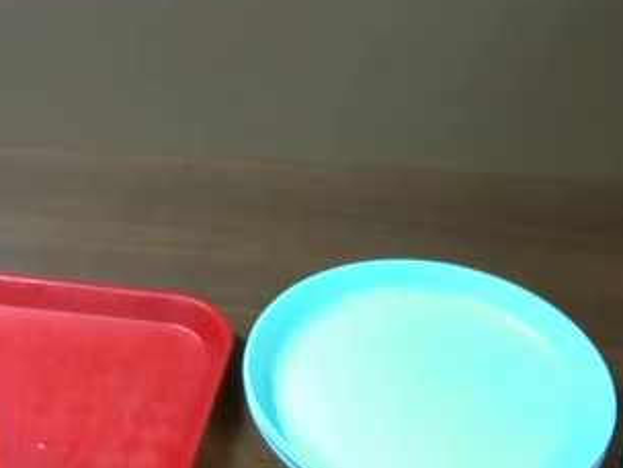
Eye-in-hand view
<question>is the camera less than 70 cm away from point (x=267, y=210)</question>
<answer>yes</answer>
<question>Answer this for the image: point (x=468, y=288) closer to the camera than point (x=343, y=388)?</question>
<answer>no</answer>
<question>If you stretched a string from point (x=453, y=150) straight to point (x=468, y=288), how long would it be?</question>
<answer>23.2 cm</answer>
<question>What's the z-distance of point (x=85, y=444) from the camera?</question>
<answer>32.6 cm</answer>
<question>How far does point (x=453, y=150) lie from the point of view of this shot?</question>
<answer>61.9 cm</answer>
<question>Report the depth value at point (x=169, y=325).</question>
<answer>40.5 cm</answer>
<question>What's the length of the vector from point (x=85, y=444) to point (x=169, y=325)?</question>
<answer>9.4 cm</answer>
